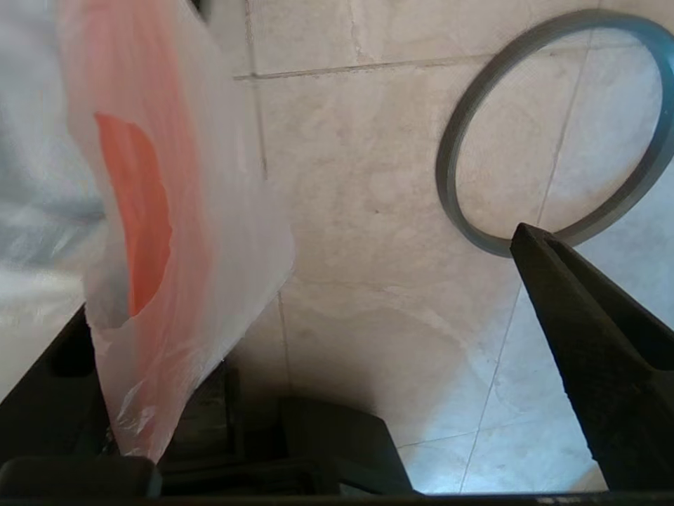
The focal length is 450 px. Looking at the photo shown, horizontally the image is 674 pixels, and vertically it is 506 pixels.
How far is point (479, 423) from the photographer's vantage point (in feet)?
2.560

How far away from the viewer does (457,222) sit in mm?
514

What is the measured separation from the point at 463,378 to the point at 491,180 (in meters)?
0.331

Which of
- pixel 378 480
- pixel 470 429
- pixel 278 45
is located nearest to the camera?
pixel 278 45

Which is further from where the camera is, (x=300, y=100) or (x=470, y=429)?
(x=470, y=429)

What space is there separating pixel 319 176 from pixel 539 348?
471 millimetres

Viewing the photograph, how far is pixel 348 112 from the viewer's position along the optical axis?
420 millimetres

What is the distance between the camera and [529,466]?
2.942ft

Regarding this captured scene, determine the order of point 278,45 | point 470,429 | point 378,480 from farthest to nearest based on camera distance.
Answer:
point 470,429
point 378,480
point 278,45

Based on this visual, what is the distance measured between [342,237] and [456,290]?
185 mm

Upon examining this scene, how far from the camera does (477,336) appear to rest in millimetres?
652

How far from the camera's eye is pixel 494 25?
407mm

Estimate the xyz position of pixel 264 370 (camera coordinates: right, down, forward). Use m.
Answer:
(-0.094, 0.150, 0.576)

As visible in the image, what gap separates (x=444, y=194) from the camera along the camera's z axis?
491mm

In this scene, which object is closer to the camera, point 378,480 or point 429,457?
point 378,480

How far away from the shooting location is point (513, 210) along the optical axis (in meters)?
0.541

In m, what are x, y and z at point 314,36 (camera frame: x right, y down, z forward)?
(-0.019, -0.180, 0.376)

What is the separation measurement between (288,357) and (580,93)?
44.0cm

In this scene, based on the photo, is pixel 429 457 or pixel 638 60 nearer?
pixel 638 60

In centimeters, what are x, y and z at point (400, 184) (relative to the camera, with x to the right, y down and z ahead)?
(6.5, -7.1, 47.8)

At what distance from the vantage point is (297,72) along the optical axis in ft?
1.278

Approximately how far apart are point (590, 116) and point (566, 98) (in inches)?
1.66

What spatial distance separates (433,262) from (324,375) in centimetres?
21.2
